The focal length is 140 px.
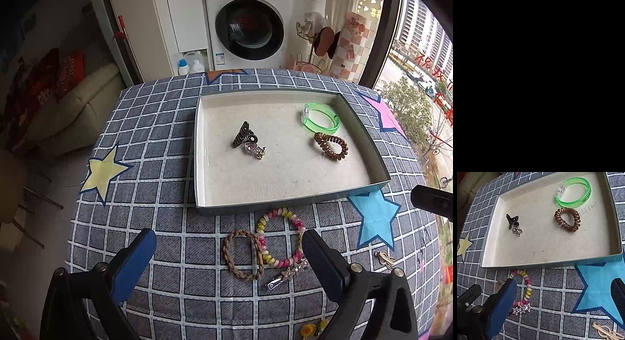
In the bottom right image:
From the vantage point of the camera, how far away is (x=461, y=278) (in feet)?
1.346

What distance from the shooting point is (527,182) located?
0.315m

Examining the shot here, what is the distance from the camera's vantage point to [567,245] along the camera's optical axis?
0.794ft

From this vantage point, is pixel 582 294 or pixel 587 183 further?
pixel 587 183

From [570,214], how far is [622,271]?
0.464ft

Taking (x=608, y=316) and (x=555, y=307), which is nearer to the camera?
(x=608, y=316)

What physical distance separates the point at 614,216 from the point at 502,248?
0.836 feet

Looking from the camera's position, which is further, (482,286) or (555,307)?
(482,286)

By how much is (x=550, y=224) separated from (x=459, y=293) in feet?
1.232

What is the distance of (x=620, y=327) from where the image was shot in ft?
0.535

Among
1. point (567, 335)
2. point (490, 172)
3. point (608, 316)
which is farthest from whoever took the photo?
point (490, 172)

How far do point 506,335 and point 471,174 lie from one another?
1274 mm

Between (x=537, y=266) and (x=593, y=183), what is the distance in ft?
0.668

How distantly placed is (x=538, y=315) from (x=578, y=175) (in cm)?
30.4

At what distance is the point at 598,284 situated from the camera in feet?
0.654

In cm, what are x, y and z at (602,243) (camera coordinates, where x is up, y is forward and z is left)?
(1.9, 21.0, -9.8)

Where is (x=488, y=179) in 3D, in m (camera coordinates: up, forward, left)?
(0.723, 1.164, 0.547)

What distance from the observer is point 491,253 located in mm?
335

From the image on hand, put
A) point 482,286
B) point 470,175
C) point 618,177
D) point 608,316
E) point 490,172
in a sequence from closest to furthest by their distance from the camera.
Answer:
1. point 608,316
2. point 618,177
3. point 482,286
4. point 470,175
5. point 490,172

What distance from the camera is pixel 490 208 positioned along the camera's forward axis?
43.1 centimetres

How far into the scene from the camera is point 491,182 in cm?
49.6

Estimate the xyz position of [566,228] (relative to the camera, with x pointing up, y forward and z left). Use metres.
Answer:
(0.049, 0.243, -0.045)

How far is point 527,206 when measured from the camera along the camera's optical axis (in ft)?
1.072
